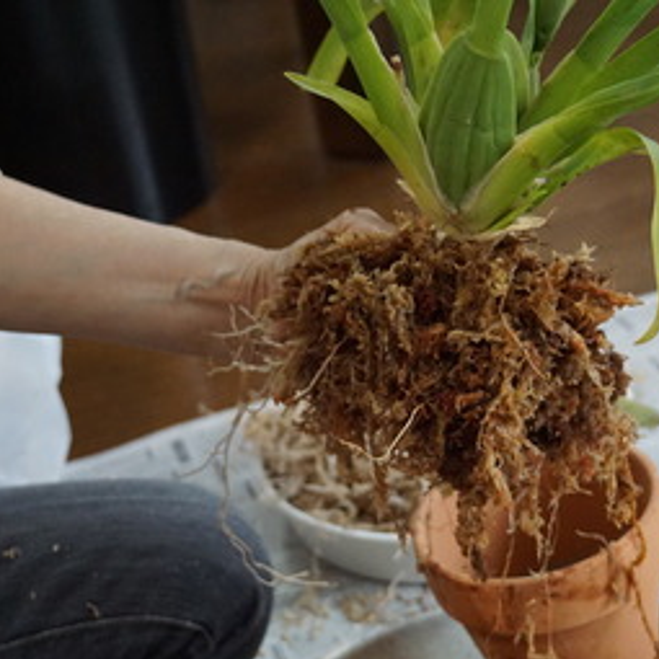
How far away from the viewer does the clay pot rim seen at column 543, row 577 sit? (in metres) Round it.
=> 0.94 metres.
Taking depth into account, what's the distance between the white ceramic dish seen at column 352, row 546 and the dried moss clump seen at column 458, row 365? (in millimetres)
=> 399 millimetres.
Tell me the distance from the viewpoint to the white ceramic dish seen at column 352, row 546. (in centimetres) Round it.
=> 128 centimetres.
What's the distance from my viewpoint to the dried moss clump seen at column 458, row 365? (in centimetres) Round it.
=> 89 centimetres.
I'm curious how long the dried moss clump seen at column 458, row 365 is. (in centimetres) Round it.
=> 17 centimetres.
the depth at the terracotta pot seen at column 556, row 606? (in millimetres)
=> 956 millimetres.
